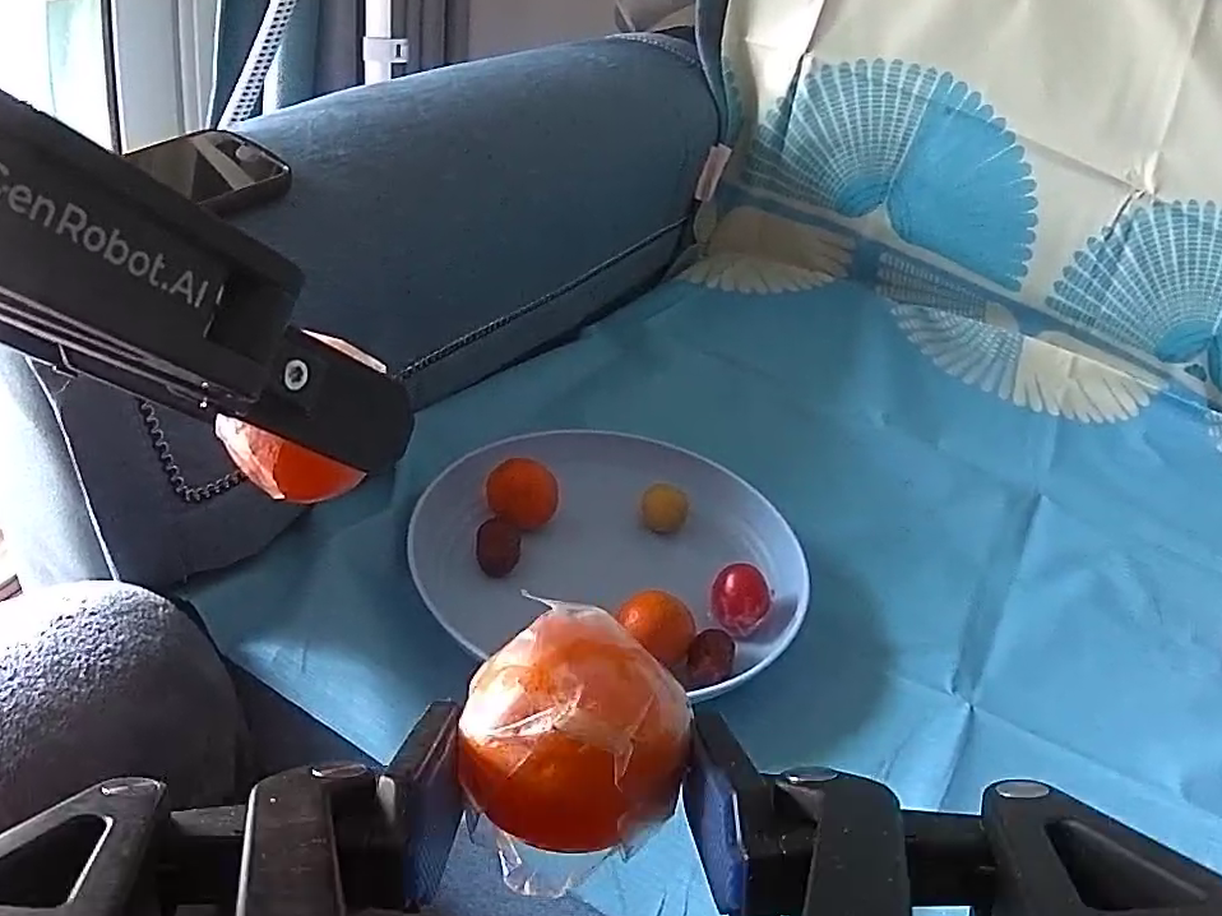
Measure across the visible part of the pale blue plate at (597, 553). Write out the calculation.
Actual size: about 20.1 cm
Edge pixels: (411, 517), (807, 597)
Size in the image = sqrt((807 - 411)^2 + (597 - 517)^2) = 404 px
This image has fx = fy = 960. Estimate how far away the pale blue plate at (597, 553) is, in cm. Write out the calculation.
Depth = focal length * actual size / size in the image = 960 * 20.1 / 404 = 47.8 cm
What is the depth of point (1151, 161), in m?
0.634
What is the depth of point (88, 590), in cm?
38.6
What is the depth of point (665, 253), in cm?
78.6
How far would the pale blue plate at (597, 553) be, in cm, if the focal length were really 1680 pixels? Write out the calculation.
Depth = focal length * actual size / size in the image = 1680 * 20.1 / 404 = 83.6 cm
